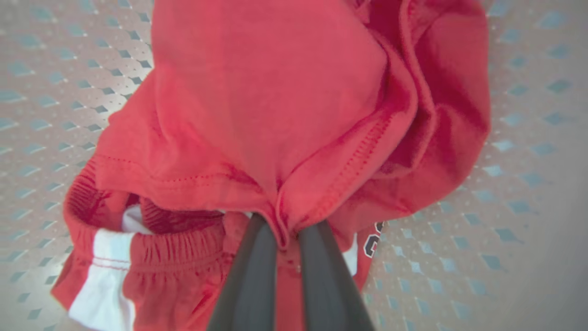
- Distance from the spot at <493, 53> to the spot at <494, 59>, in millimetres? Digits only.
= 3
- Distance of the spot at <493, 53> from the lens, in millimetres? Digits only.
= 91
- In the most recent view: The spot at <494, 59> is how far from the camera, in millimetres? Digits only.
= 91
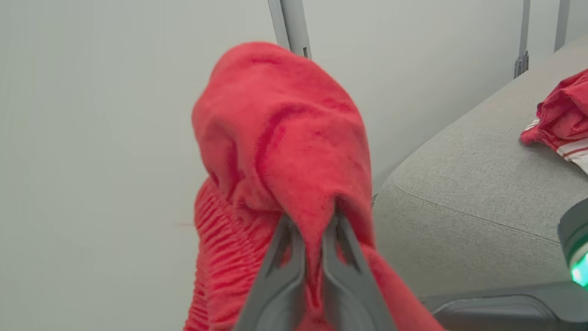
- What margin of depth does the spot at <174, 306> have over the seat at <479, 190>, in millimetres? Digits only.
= 197
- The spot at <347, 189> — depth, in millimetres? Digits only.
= 98
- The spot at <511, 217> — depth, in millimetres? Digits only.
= 393
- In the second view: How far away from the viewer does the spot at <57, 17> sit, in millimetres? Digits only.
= 459
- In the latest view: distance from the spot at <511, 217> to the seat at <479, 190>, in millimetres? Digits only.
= 58
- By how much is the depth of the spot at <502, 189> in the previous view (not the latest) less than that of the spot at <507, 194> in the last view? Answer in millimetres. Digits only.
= 329
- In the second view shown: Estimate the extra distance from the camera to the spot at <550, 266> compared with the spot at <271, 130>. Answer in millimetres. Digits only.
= 246
